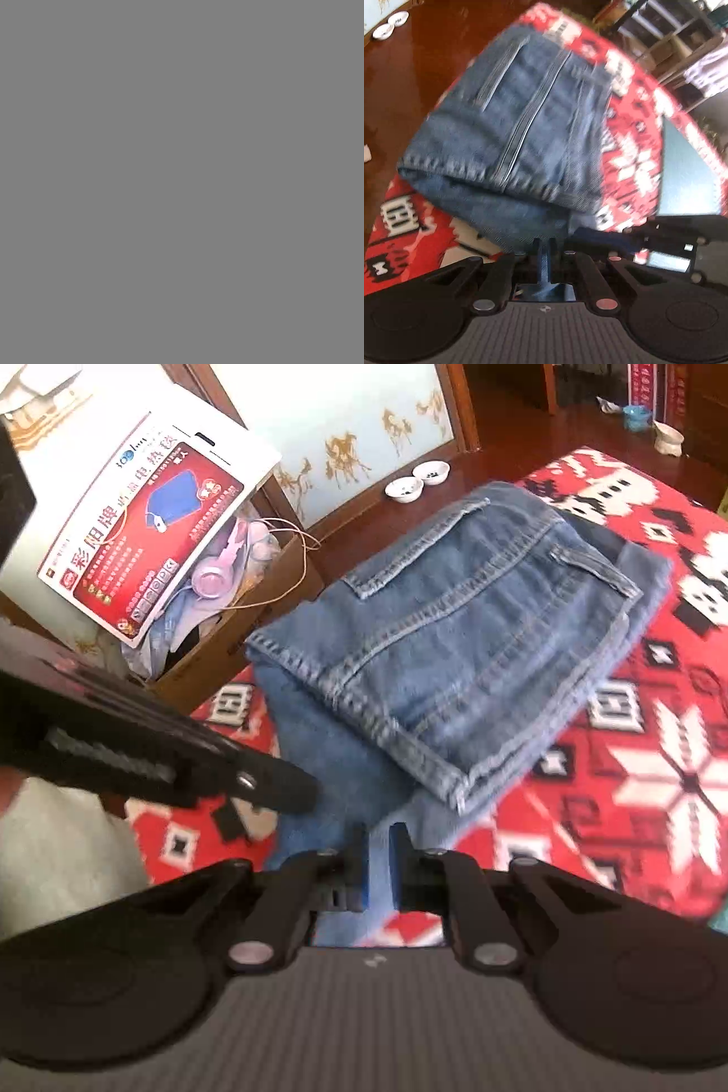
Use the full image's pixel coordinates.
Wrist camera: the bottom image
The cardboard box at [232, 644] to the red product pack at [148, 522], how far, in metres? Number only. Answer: 0.350
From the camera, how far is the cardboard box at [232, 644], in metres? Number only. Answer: 0.906
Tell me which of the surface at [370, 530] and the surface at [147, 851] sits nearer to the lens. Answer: surface at [147, 851]
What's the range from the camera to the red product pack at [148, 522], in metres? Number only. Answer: 0.724
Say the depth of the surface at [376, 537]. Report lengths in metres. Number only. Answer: 1.020
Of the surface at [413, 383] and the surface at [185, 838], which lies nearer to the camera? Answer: surface at [185, 838]
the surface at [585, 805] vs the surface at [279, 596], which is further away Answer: surface at [279, 596]
